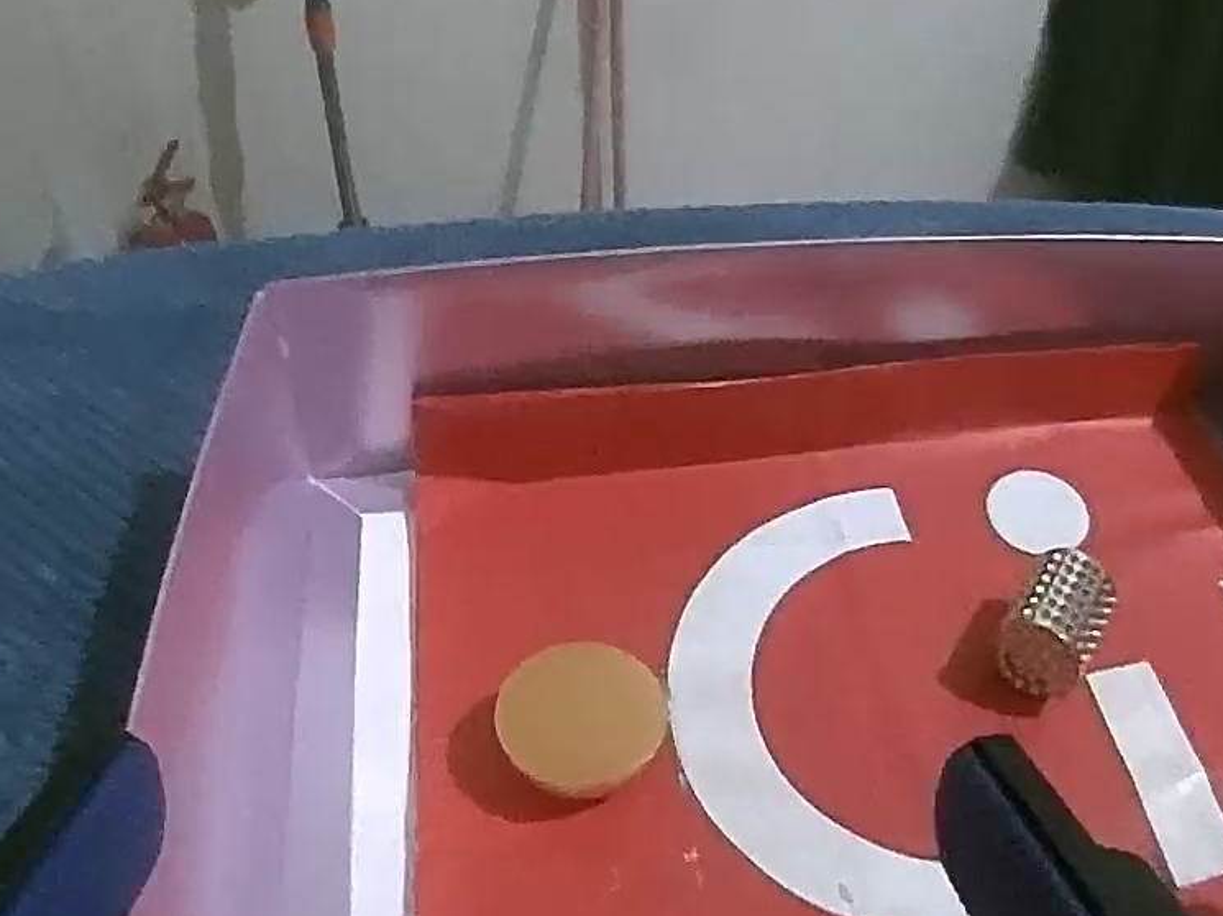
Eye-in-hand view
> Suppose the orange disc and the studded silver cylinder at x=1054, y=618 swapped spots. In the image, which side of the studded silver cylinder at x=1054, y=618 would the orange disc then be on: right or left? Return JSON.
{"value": "right"}
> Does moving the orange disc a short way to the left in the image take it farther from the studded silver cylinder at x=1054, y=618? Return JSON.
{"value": "yes"}
